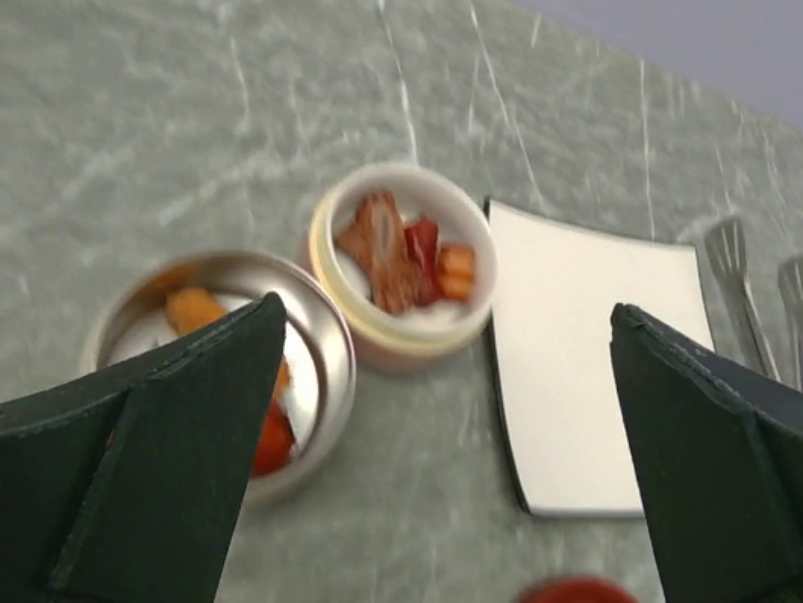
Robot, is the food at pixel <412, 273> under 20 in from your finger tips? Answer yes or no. Yes.
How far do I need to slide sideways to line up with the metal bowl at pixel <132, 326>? 5.9 in to the left, approximately.
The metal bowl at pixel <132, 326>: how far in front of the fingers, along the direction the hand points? 2.4 in or so.
